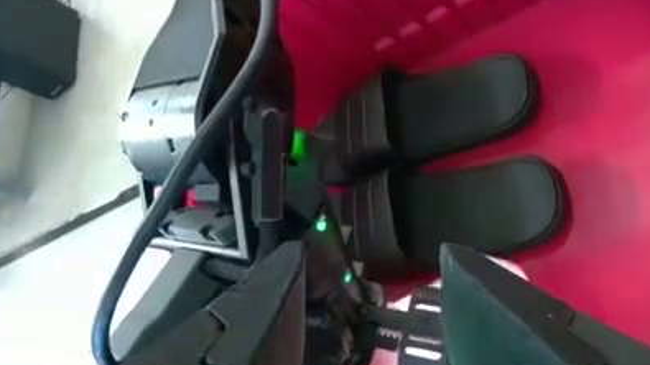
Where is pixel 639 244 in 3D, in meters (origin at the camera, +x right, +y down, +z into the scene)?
(0.248, 0.049, 0.416)

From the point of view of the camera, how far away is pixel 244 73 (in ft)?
0.72

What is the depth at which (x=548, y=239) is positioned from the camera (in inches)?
17.68

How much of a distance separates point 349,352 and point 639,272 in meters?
0.26

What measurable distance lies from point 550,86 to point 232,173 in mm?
385

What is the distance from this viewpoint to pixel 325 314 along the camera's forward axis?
272 mm

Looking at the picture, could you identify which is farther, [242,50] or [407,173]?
[407,173]

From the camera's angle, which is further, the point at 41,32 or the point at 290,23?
the point at 41,32

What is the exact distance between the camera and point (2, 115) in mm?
3559

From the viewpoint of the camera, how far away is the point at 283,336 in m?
0.08

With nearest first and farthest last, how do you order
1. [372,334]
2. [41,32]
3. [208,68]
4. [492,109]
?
[208,68] < [372,334] < [492,109] < [41,32]

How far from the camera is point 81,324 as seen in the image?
8.343 feet

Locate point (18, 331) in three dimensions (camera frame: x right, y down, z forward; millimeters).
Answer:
(-1665, 810, 2905)

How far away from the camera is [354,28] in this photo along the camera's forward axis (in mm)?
535

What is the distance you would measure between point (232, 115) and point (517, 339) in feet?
0.55

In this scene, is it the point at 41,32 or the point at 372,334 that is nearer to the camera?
the point at 372,334

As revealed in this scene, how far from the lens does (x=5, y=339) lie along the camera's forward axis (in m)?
2.97

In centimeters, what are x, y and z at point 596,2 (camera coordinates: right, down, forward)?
(25.4, -16.9, 49.1)

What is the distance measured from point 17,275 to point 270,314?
3.56 m

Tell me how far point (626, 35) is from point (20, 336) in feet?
10.56

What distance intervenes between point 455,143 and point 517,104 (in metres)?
0.07

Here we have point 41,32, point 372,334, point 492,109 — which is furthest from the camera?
point 41,32

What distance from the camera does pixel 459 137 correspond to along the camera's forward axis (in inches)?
20.19
